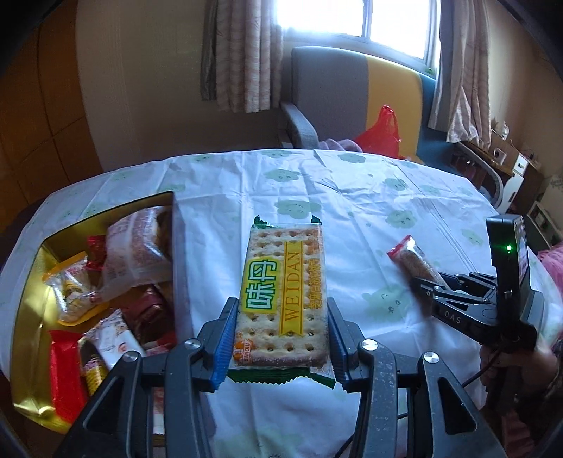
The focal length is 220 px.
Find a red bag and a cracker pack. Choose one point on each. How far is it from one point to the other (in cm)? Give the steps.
Red bag: at (382, 138), depth ≈ 66.0 cm
Cracker pack: at (282, 325), depth ≈ 10.0 cm
Difference across the image ≈ 57.3 cm
Depth difference = 66.0 − 10.0 = 56.0 cm
Total distance = √(difference across the image² + depth difference²) = √(57.3² + 56.0²) = 80.1 cm
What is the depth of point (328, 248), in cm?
27.3
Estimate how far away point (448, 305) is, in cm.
14.9
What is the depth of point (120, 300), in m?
0.188
